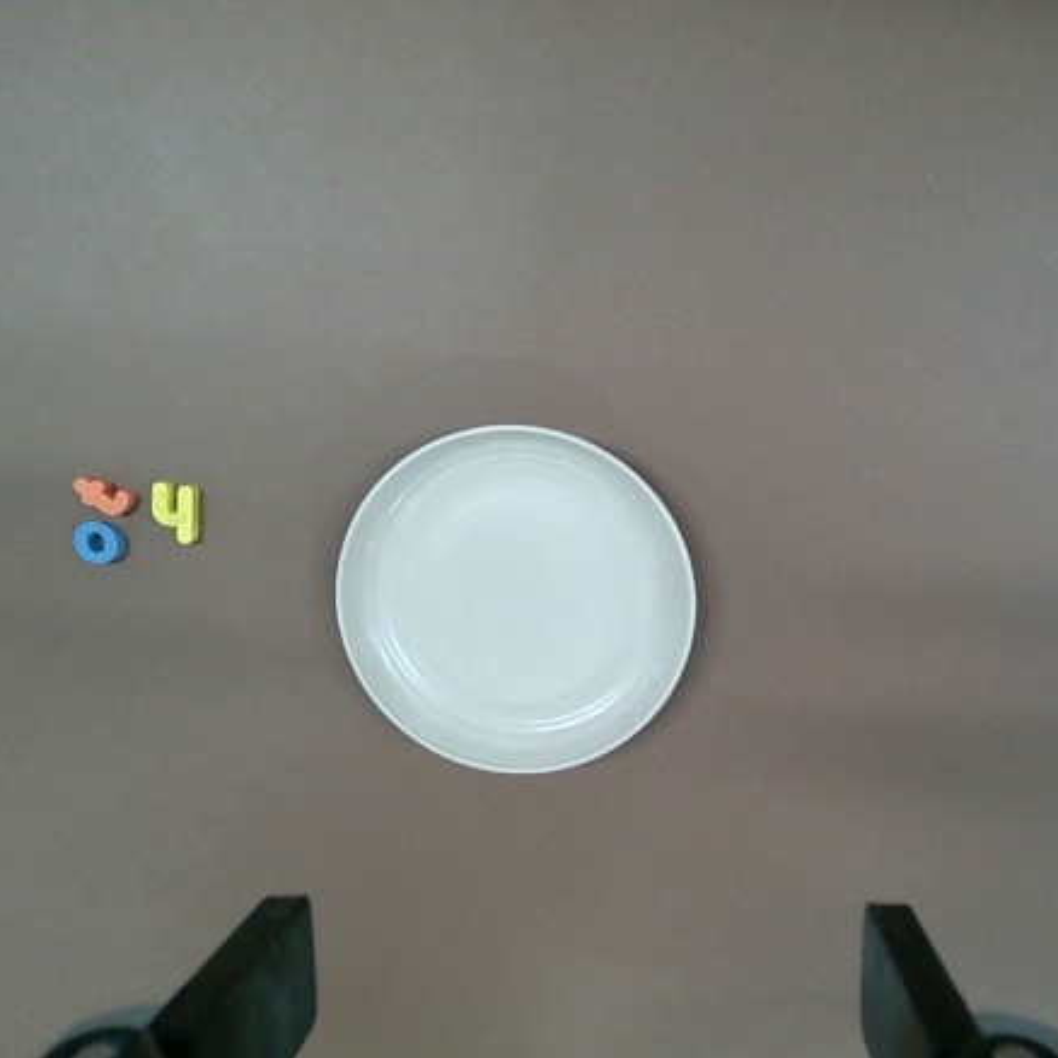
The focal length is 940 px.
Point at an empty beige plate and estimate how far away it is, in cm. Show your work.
Pixel: (518, 602)
Opposite edges: (336, 600), (696, 600)
Span in pixels = 696 - 336 = 360 px
Physical span ≈ 19.9 cm
Distance = focal length * physical span / span in pixels = 940 * 19.9 / 360 = 52.0 cm
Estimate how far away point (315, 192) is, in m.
0.491
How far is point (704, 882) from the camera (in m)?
0.579
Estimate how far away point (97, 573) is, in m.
0.542
